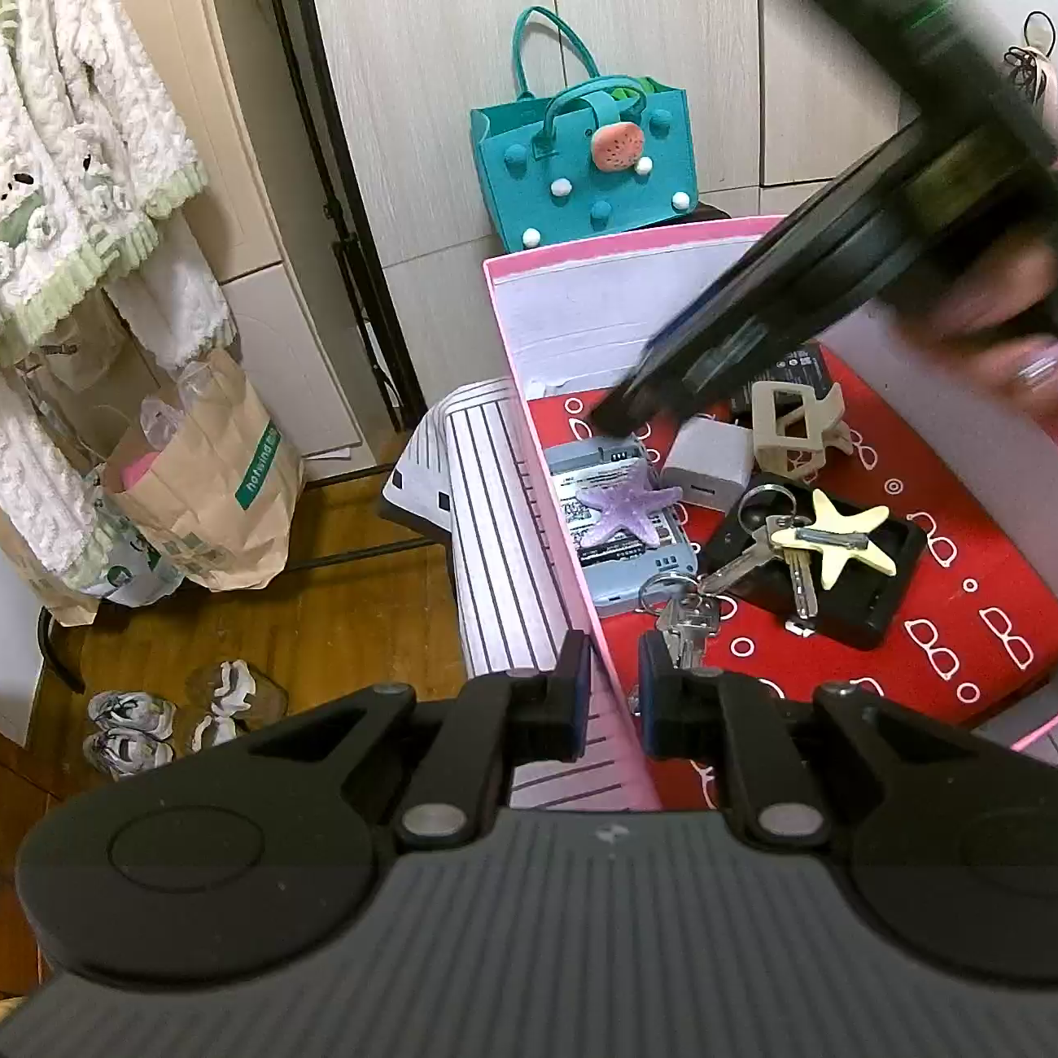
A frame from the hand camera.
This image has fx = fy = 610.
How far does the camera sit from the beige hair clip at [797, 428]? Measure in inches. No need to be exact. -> It's 12 inches away.
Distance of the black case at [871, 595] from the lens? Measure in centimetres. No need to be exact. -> 24 centimetres.
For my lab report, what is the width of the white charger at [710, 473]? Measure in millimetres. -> I'd put it at 42 millimetres.
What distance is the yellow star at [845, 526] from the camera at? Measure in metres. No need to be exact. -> 0.25 metres or so.
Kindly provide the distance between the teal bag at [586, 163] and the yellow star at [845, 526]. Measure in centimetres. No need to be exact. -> They're about 68 centimetres apart.
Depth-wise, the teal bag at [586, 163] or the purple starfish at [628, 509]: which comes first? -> The purple starfish, I think.
